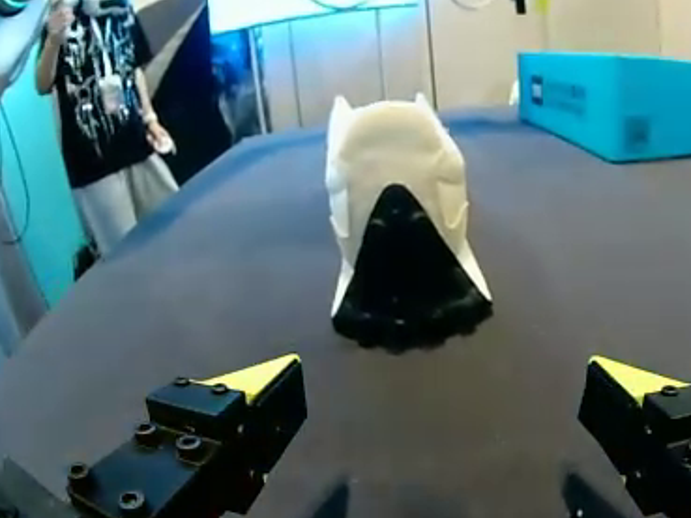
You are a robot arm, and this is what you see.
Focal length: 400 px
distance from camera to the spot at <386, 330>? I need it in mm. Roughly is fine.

The scene depth at the spot at <386, 330> is 210 mm.

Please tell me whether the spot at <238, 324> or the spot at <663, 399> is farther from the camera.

Measured from the camera, the farther of the spot at <238, 324> and the spot at <663, 399> is the spot at <238, 324>.

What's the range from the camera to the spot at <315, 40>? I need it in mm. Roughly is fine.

The camera sees the spot at <315, 40> at a depth of 1912 mm.

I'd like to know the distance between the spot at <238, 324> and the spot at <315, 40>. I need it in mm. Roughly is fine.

As the crow flies, the spot at <238, 324> to the spot at <315, 40> is 2056 mm.

